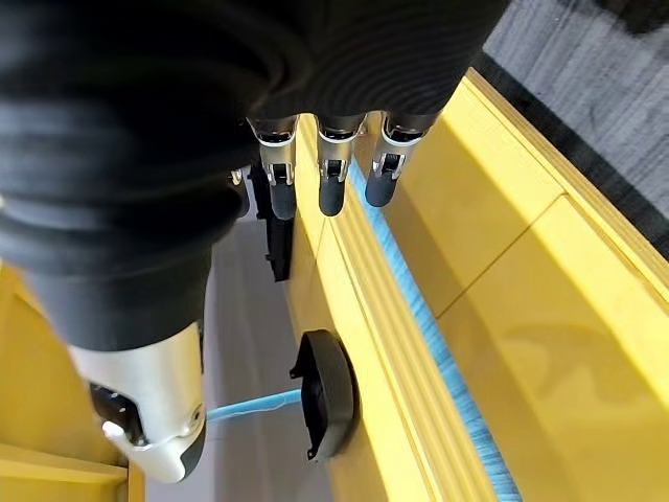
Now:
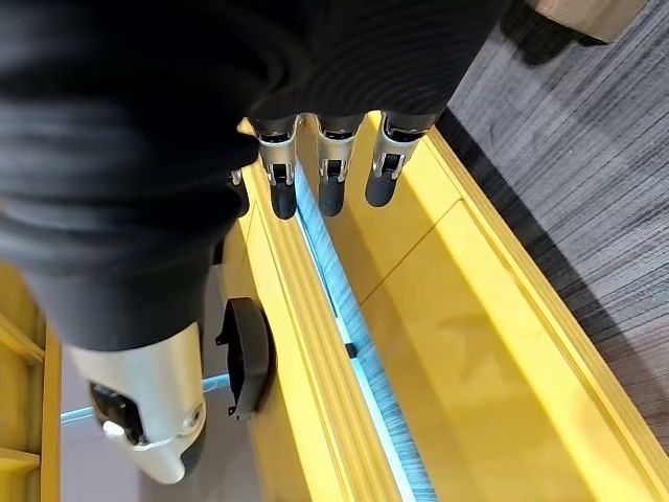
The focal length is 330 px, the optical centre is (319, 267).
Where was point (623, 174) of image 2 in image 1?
out of view
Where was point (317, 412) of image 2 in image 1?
[416, 449]
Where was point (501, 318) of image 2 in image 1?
[628, 334]
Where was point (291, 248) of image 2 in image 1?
[371, 258]
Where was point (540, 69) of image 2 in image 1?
[651, 37]
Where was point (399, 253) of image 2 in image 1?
[484, 259]
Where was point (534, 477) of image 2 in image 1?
out of view
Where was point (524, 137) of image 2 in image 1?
[636, 117]
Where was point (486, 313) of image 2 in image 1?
[606, 327]
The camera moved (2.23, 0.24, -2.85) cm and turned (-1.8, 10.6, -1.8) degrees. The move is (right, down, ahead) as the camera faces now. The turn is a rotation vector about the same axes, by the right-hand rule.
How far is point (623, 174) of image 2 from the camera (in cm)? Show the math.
In image 1: out of view, so can't triangulate
Depth by eye ≈ 51.3 cm
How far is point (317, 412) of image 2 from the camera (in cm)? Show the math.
In image 1: (416, 449)
Lens distortion: small
Without the rotation = (416, 449) rotated by (1.8, -10.6, 1.8) degrees = (346, 432)
Parallax in x = 346 - 317 = 29 px
Pixels from centre = 346 - 319 = 27 px
Depth = (focal length * move right - pixels from centre * move ahead) / parallax = (330 * 2.23 - 27 * (-2.85)) / 29 = (735.9 - (-76.95)) / 29 = 812.85 / 29 = 28.0 cm
